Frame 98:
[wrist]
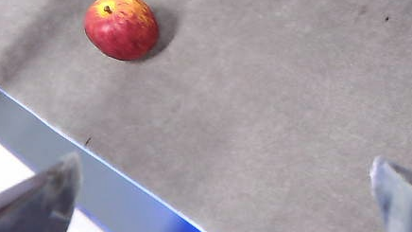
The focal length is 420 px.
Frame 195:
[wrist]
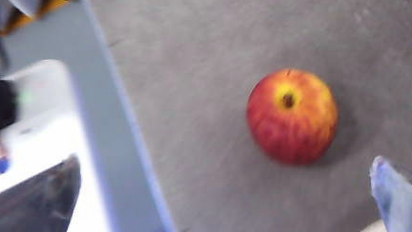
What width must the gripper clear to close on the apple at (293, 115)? Something like 6.9 centimetres.
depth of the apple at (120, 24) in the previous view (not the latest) Somewhere near 43.9 centimetres.
